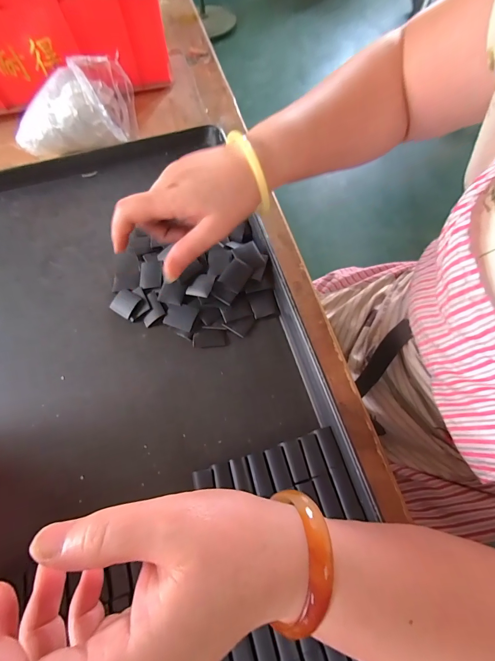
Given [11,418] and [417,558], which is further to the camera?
[11,418]

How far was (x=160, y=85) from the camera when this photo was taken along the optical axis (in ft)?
1.679

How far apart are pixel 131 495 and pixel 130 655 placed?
17.1cm

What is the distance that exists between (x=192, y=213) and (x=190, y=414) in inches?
6.83

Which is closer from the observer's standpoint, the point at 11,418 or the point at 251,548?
the point at 251,548

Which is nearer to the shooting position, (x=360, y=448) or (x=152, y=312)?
(x=360, y=448)

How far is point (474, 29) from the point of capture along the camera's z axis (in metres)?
0.228

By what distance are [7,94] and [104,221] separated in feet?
0.939

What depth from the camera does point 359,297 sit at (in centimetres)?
44.0

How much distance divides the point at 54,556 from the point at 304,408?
8.20 inches

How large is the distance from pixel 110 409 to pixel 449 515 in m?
0.355

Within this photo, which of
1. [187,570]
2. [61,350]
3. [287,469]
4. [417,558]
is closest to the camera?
[187,570]

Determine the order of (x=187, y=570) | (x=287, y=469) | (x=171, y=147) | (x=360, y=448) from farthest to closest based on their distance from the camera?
(x=171, y=147) → (x=360, y=448) → (x=287, y=469) → (x=187, y=570)

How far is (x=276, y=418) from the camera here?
28.9 cm

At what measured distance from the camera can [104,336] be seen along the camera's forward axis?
0.330 m

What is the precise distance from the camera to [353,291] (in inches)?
17.95

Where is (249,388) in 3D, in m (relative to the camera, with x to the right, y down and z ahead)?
(0.002, 0.055, 0.302)

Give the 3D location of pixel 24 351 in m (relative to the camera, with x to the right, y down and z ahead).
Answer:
(-0.227, 0.022, 0.327)

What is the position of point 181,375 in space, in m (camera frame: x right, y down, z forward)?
(-0.063, 0.043, 0.308)

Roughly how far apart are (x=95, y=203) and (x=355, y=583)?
17.77 inches

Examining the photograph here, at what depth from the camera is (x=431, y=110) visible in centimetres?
28.6

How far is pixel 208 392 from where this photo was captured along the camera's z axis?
0.301 meters

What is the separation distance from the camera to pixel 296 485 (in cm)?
25.3
